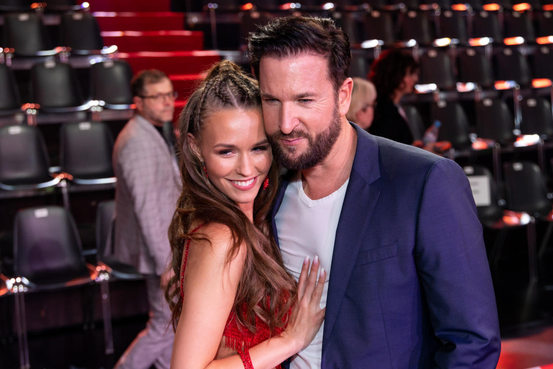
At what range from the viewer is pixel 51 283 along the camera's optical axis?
3675 millimetres

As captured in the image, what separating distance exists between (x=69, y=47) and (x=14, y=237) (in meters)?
2.10

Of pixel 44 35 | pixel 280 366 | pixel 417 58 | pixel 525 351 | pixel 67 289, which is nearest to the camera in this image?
pixel 280 366

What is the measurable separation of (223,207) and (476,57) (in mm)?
5539

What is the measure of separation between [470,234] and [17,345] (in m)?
3.56

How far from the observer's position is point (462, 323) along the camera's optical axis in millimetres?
1218

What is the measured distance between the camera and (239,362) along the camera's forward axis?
4.64 ft

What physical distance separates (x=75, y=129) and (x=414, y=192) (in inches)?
142

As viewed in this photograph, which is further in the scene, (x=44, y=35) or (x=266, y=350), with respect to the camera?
(x=44, y=35)

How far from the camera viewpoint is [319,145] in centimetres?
138

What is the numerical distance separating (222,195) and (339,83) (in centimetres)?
42

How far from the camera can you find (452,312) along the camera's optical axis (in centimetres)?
122

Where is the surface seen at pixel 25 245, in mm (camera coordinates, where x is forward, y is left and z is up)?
(3799, 1610, -391)

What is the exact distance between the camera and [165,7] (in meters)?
6.61

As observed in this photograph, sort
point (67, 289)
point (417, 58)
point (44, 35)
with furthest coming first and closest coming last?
point (417, 58), point (44, 35), point (67, 289)

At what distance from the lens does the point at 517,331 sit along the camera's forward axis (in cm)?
380

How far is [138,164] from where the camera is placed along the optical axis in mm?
3131

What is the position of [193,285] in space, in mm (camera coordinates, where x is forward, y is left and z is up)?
(1349, 189, -231)

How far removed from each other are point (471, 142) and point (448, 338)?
15.3 ft

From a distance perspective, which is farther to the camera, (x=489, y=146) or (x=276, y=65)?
(x=489, y=146)

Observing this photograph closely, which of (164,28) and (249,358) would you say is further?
(164,28)

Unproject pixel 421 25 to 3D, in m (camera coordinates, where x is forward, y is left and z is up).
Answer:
(6.55, -1.60, 1.76)

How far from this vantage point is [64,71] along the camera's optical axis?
4867 millimetres
